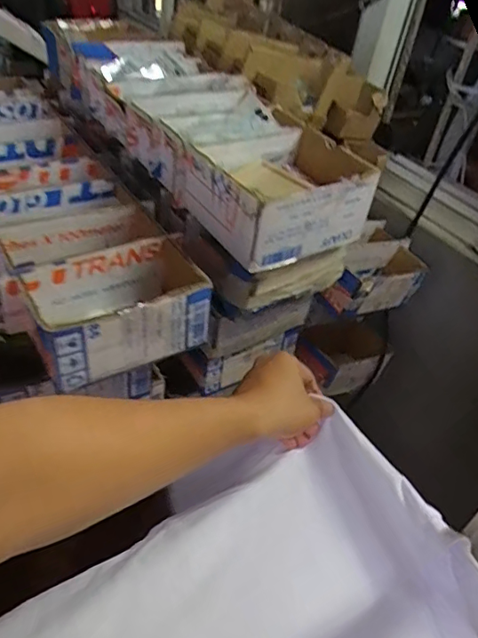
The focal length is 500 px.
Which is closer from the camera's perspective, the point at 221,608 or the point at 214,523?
the point at 221,608

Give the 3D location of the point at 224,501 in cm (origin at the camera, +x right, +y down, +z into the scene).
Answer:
(-1.4, 17.6, 48.1)

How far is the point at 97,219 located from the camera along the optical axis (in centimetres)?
53.6

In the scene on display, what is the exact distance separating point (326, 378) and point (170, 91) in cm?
45.4

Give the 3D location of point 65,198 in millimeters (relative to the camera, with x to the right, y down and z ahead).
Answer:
(-194, -134, 559)

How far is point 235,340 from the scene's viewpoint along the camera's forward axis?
0.617m

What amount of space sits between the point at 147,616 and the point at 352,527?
0.189 metres

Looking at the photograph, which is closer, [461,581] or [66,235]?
[461,581]

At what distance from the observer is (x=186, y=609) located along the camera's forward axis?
1.360 feet

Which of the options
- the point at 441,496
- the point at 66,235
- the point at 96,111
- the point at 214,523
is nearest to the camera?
the point at 214,523

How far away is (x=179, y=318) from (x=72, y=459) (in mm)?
183

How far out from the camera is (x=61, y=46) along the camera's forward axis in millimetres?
706

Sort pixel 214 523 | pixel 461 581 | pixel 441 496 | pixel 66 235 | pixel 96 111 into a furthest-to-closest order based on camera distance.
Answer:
pixel 441 496 > pixel 96 111 > pixel 66 235 > pixel 214 523 > pixel 461 581

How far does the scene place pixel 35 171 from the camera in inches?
23.97

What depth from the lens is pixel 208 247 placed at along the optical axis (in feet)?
1.897

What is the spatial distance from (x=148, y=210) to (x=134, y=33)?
536mm

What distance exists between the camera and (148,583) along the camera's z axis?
42.5 cm

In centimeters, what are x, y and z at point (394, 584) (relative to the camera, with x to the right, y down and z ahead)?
(13.1, 22.3, 42.1)

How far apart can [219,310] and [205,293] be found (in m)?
0.091

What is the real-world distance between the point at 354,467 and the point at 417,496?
59 mm

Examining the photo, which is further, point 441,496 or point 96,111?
point 441,496

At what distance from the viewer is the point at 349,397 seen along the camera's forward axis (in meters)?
0.820

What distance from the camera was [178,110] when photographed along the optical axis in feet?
1.962
